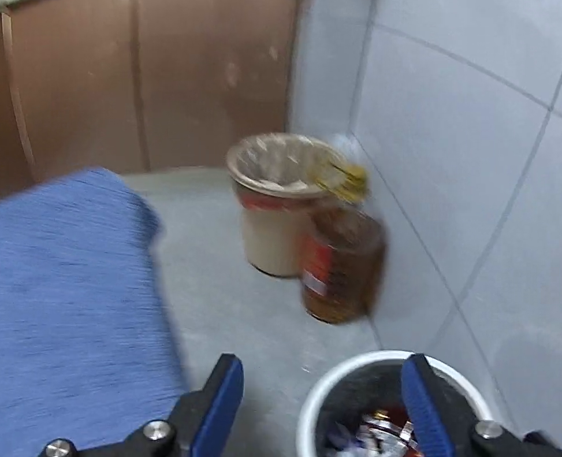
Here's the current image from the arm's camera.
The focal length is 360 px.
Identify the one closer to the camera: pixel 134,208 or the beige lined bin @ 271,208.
Pixel 134,208 is closest.

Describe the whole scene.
A gripper with blue pads reaches in from the bottom of the view, over a white-rimmed bin with some small shiny items inside. Behind it, a beige lined bin and a brown bottle with a yellow top stand on a grey floor beside a light tiled wall. A blue cloth-like surface is on the left, and there are brown panels at the back.

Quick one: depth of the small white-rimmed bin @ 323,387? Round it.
Close to 39 centimetres.

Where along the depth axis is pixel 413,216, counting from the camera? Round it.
About 59 centimetres from the camera.

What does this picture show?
It shows a robot gripper near a white-rimmed bin, with another bin and a large plastic bottle on the floor by a tiled wall.

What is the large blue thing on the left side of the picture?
It looks like a surface covered in blue fabric.

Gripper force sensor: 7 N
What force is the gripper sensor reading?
The gripper force sensor reads 7 N.

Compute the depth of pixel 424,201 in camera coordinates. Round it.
It's roughly 55 centimetres from the lens.

